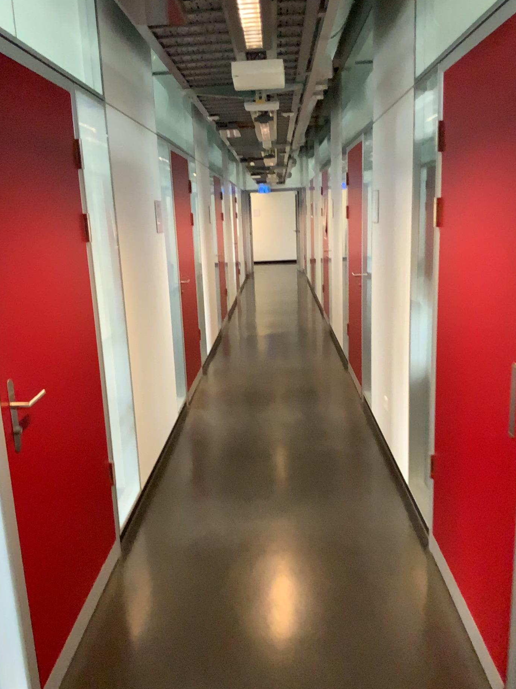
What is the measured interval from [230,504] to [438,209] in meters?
1.95

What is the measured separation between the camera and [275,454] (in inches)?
159

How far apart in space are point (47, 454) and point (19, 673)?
0.67 meters

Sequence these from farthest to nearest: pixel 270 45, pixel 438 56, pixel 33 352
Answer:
pixel 270 45
pixel 438 56
pixel 33 352

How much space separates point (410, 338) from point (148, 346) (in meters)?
1.53

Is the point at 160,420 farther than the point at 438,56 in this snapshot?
Yes

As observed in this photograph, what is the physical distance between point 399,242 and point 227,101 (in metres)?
1.54

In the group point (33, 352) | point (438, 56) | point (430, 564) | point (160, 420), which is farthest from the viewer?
point (160, 420)

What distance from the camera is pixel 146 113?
148 inches

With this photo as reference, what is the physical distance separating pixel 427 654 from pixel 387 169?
8.03 feet

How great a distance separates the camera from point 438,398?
8.55 feet

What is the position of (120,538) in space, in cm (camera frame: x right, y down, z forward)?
(-69, 97, 299)

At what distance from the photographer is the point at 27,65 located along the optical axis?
1973mm

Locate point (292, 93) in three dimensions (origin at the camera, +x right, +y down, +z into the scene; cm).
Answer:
(21, -150, 358)

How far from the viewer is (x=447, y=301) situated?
2352mm

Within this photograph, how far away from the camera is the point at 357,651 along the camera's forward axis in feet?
7.28

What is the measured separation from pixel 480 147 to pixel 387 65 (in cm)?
142

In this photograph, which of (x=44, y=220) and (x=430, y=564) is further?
(x=430, y=564)

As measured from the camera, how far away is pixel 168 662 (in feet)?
7.22

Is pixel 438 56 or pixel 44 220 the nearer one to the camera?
pixel 44 220

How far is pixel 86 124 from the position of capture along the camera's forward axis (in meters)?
2.77

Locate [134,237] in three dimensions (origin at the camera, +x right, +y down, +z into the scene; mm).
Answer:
(-713, -619, 3444)

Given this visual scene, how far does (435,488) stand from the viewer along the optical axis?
106 inches
